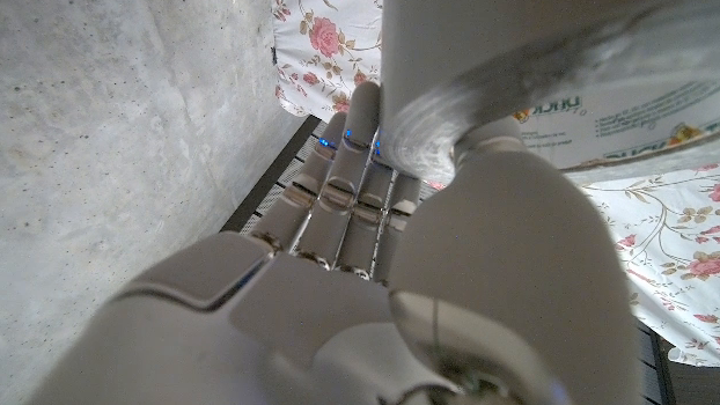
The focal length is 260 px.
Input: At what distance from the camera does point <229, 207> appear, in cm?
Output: Close to 103.8 cm.
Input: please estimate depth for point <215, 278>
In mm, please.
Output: 60 mm, roughly.
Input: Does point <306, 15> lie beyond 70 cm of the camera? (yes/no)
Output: No.
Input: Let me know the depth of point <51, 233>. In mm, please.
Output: 458 mm.
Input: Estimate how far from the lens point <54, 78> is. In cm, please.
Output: Estimated at 37.5 cm.
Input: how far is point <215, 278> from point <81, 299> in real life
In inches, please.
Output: It comes to 32.7 in.
